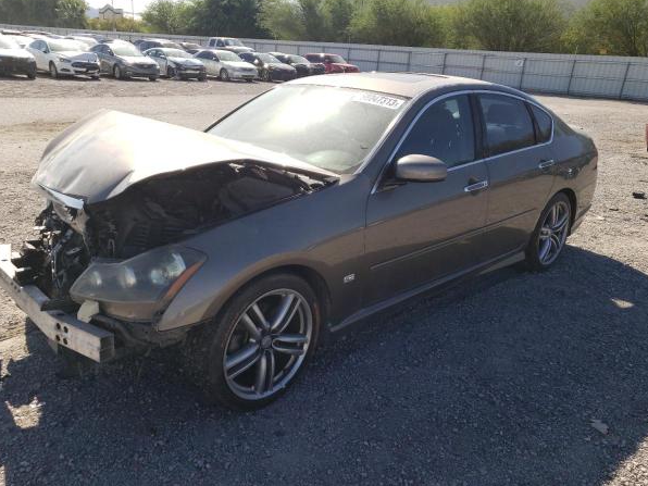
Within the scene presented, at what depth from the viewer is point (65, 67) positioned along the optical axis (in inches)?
820

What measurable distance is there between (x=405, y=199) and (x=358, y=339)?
104 cm

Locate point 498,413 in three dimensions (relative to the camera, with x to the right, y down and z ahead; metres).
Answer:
(0.99, 0.97, 3.08)

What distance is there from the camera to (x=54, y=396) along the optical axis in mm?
2948

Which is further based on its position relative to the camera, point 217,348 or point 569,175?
point 569,175

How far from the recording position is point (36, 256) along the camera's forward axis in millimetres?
3240

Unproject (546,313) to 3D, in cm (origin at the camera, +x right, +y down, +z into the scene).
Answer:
(177, 56, 433)

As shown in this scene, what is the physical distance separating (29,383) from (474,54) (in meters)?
36.5

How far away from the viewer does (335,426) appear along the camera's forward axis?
9.49 ft

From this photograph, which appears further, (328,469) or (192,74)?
(192,74)

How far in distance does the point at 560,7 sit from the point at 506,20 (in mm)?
4515

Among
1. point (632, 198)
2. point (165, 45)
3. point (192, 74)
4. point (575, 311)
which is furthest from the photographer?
point (165, 45)

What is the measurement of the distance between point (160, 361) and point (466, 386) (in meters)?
1.81

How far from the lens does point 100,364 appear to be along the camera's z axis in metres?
2.67

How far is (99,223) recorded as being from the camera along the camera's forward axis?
2.88m

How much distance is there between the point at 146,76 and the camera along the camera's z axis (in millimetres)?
23459

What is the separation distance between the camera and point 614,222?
6.74m

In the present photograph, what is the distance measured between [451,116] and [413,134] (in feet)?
1.71

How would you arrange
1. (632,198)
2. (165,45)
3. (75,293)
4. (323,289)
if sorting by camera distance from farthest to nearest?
(165,45) → (632,198) → (323,289) → (75,293)

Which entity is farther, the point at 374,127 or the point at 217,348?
the point at 374,127

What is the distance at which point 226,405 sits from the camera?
2.84 meters

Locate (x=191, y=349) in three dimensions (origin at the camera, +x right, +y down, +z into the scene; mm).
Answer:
(-647, 522, 2664)

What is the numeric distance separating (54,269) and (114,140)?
0.78m
